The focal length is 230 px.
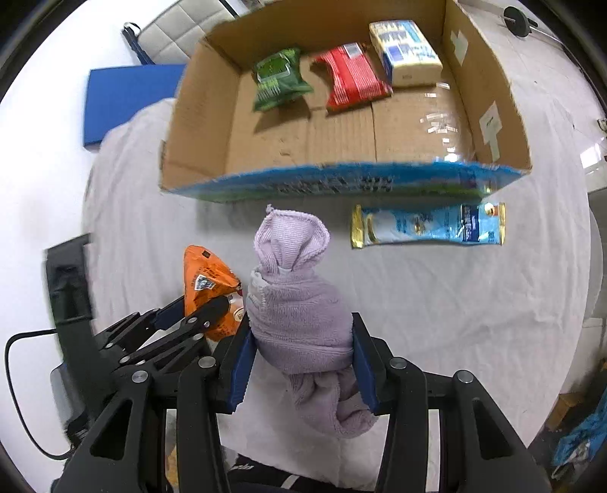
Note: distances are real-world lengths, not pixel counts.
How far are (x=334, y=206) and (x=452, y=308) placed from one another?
6.80 inches

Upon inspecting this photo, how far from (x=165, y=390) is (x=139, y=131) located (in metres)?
0.581

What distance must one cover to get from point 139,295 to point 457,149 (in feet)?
1.829

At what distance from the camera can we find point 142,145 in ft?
1.258

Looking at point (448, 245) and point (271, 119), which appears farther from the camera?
point (271, 119)

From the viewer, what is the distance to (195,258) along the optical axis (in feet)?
0.597

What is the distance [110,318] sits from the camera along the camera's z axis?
43.2 cm

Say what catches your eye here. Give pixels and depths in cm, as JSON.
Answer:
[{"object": "lilac towel roll", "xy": [300, 322], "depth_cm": 9.7}, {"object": "box", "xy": [197, 125], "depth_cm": 23.7}, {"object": "blue sachet", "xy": [429, 226], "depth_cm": 21.2}]

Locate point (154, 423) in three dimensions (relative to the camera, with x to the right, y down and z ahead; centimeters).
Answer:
(-4.7, 5.3, 4.8)

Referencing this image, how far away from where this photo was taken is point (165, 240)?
345 millimetres

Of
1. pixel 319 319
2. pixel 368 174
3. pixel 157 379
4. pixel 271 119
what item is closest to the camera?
pixel 157 379

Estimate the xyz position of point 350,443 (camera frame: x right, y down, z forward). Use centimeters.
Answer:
(6.6, 25.8, 24.2)

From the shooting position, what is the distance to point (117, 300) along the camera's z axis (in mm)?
413

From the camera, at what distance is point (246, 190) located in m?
0.233

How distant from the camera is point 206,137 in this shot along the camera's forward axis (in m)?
0.255

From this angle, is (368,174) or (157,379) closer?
(157,379)

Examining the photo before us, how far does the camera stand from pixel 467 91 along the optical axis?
16.1 centimetres

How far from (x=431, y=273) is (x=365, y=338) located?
167mm
